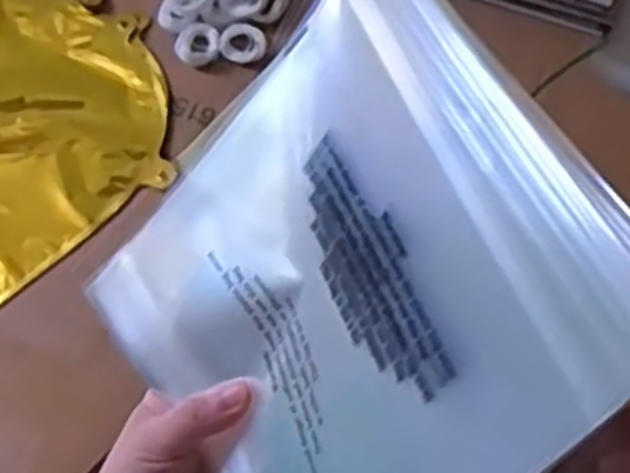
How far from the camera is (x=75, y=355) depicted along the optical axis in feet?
1.566

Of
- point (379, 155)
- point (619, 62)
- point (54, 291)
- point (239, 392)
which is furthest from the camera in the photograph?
point (619, 62)

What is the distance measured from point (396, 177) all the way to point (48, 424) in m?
0.259

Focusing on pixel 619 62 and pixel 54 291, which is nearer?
pixel 54 291

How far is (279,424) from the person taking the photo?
0.353 metres

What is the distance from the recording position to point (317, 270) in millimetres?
349

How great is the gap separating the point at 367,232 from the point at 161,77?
26.2cm

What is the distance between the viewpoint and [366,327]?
32.2cm

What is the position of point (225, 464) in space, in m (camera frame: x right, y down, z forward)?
(-0.039, 0.100, 0.376)

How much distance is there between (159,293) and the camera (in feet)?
1.332

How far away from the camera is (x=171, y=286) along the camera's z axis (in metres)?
0.402

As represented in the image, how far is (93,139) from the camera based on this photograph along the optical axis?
0.522 metres

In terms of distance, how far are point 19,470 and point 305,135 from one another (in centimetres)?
24.5

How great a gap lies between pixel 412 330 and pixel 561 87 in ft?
0.948

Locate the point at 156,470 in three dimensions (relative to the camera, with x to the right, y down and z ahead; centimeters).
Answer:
(-6.9, 10.2, 37.4)

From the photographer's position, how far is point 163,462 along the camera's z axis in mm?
373

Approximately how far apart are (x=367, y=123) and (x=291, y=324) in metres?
0.087

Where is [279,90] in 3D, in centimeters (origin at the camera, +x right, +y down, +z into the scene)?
(-1.5, -6.0, 37.0)

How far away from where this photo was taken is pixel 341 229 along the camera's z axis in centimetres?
34.0

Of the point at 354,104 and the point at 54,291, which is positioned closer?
the point at 354,104

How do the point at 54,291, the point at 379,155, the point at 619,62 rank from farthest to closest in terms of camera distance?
the point at 619,62 → the point at 54,291 → the point at 379,155

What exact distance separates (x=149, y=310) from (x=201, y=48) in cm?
20.5
